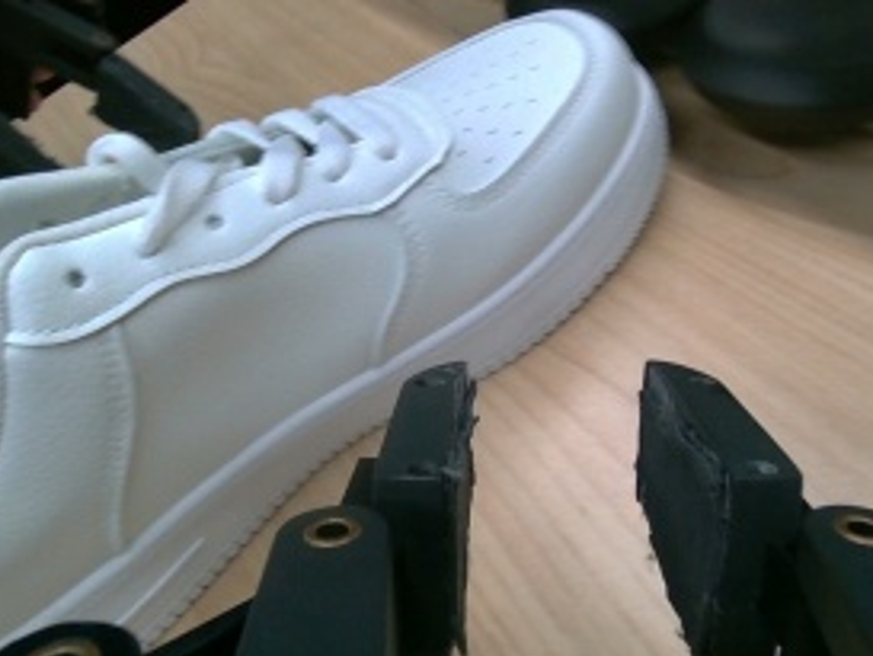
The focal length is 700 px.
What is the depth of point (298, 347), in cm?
17.8
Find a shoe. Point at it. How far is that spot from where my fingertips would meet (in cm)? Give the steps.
Where the fingertips would meet: at (555, 424), depth ≈ 11.2 cm
Shoe: at (206, 296), depth ≈ 15.7 cm
Ahead = object depth − fingertip depth = 15.7 − 11.2 = 4.5 cm
Right of the fingertips ≈ -7.5 cm
Down from the fingertips ≈ -2.6 cm
Total distance = √(ahead² + right² + down²) = √(4.5² + (-7.5)² + (-2.6)²) = 9.1 cm
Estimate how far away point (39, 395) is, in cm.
14.6
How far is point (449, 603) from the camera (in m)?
0.078
